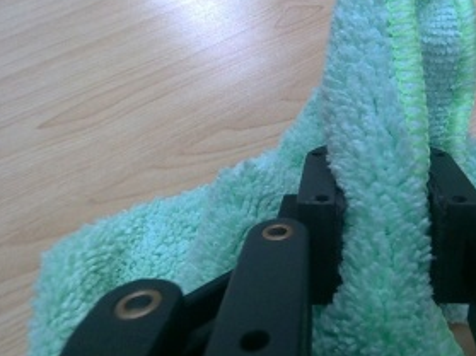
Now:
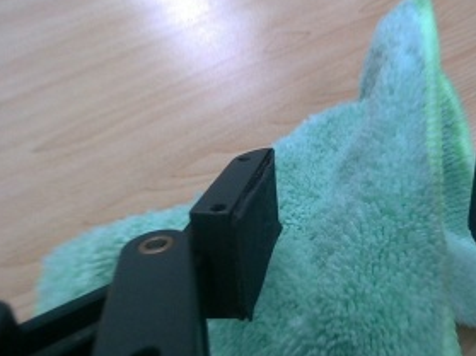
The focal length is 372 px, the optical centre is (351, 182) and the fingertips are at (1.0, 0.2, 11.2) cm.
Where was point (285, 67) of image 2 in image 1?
[298, 42]
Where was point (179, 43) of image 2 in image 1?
[187, 17]
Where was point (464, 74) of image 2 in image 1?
out of view
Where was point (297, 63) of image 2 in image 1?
[310, 38]
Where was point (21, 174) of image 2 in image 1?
[26, 151]
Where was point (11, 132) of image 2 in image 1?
[15, 107]
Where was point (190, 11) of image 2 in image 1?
out of view
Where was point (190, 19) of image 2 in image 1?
out of view
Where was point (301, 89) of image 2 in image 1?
[314, 64]
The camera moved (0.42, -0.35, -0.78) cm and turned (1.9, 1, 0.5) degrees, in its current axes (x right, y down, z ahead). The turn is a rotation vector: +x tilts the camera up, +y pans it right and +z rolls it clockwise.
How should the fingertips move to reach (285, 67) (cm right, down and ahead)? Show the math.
Match in image 1: (298, 42)
Lens distortion: small
Corrected for the turn = (298, 42) rotated by (-1.9, -1, -0.5) degrees = (291, 56)
Shift in y = 56 - 67 = -11 px
Pixels from centre = 56 - 182 = -126 px
Depth = (focal length * move down - pixels from centre * move ahead) / shift = (372 * (-0.35) - (-126) * (-0.78)) / (-11) = (-130.2 - 98.28) / (-11) = -228.48 / (-11) = 20.8 cm
Right of the camera = (x - centre x) * depth / focal length = (285 - 351) * 20.8 / 372 = -3.7 cm
Down from the camera = (y - centre y) * depth / focal length = (67 - 182) * 20.8 / 372 = -6.4 cm
From the fingertips = (right, down, depth) - fingertips = (-3.7, -6.4, 20.8) - (1.0, 0.2, 11.2) = (-4.7, -6.6, 9.6) cm
Would closing now pinch that exact spot? no
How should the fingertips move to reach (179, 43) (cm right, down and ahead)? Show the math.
Match in image 1: (187, 17)
Lens distortion: small
Corrected for the turn = (187, 17) rotated by (-1.9, -1, -0.5) degrees = (180, 32)
Shift in y = 32 - 43 = -11 px
Pixels from centre = 32 - 182 = -150 px
Depth = (focal length * move down - pixels from centre * move ahead) / shift = (372 * (-0.35) - (-150) * (-0.78)) / (-11) = (-130.2 - 117) / (-11) = -247.2 / (-11) = 22.5 cm
Right of the camera = (x - centre x) * depth / focal length = (179 - 351) * 22.5 / 372 = -10.4 cm
Down from the camera = (y - centre y) * depth / focal length = (43 - 182) * 22.5 / 372 = -8.4 cm
From the fingertips = (right, down, depth) - fingertips = (-10.4, -8.4, 22.5) - (1.0, 0.2, 11.2) = (-11.4, -8.6, 11.3) cm
Would closing now pinch that exact spot? no
